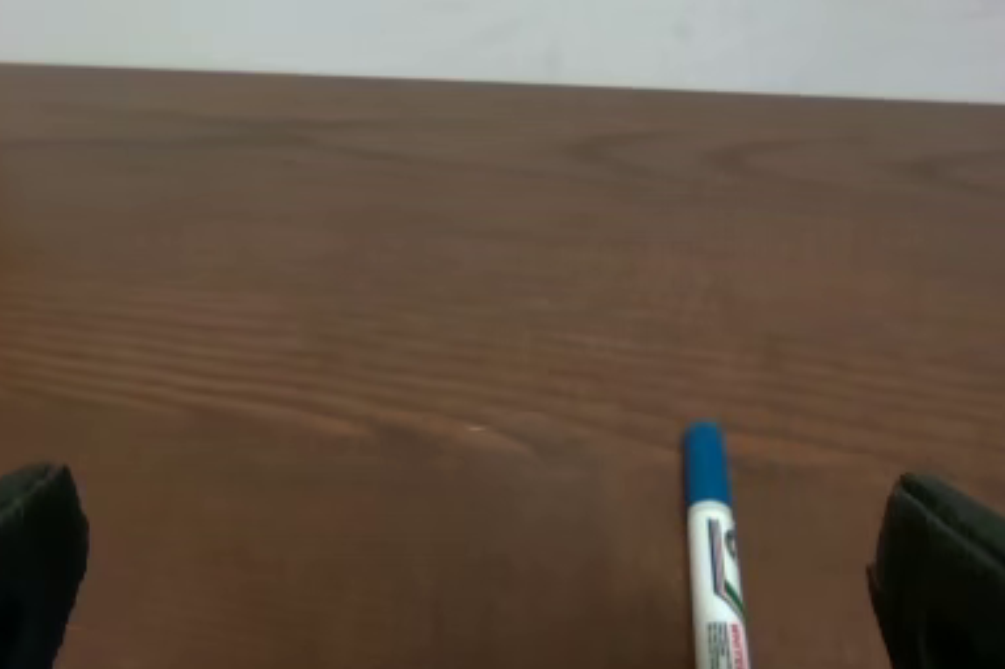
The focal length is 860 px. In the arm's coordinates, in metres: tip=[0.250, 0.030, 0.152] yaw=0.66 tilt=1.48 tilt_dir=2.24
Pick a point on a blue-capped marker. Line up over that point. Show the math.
Blue-capped marker: at (717, 591)
Going straight down, the gripper lands: below the image
Gap right in the image ≈ 0.070 m
Gap up in the image ≈ 0.091 m
Image right, in the arm's axes = (cos(yaw), sin(yaw)) = (cos(0.66), sin(0.66)) = (0.790, 0.613)
Image up, in the arm's axes = (-sin(yaw), cos(yaw)) = (-0.613, 0.790)
Move = gap right × image right + gap up × image up = 0.070 × (0.790, 0.613) + 0.091 × (-0.613, 0.790) = (0.000, 0.115) m
Goal = tip + move = (0.250, 0.030) + (0.000, 0.115) = (0.250, 0.145) m
Length of the move = √(0.000² + 0.115²) = 0.115 m
Lined up before the move (within 0.02 m)? 0.115 ≥ 0.02, so no
